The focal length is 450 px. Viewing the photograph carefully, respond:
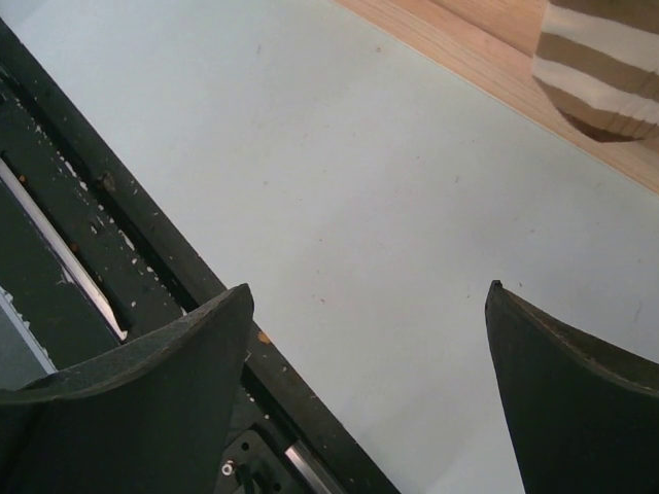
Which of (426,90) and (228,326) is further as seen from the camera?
(426,90)

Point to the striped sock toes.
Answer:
[631,82]

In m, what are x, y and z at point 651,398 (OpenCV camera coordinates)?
(0.045, 0.021, 0.058)

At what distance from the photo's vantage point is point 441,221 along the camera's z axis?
0.369 metres

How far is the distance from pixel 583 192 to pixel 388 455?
0.266 meters

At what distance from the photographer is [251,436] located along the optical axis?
367 millimetres

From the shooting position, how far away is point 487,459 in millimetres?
331

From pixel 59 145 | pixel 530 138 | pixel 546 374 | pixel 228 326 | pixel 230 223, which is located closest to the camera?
pixel 546 374

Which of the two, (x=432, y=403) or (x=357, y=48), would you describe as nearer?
(x=432, y=403)

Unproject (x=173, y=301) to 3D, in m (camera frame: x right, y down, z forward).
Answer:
(-0.136, 0.048, 0.405)

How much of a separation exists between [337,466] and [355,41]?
374 mm

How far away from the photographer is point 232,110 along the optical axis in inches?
16.83

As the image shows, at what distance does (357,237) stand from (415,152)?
0.090m

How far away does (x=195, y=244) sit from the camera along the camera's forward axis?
0.413m

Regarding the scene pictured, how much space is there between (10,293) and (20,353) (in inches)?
2.21

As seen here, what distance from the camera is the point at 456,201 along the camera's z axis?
369 mm

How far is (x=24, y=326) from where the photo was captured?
42.7cm

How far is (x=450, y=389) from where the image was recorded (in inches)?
13.60
